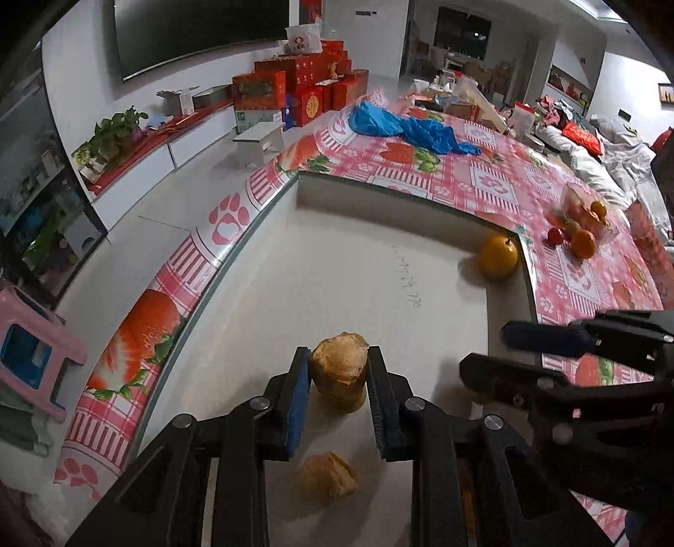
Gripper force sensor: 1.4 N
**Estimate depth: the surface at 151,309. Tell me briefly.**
I'd estimate 13.6 centimeters.

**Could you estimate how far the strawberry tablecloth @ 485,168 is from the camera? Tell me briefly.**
That's 33.4 centimeters.

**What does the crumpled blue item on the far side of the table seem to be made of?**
Thin plastic

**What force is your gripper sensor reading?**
My gripper force sensor reads 1.4 N.

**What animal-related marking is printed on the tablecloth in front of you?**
Paw prints

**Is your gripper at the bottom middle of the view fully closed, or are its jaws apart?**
Its jaws are apart, with a lumpy tan object between them.

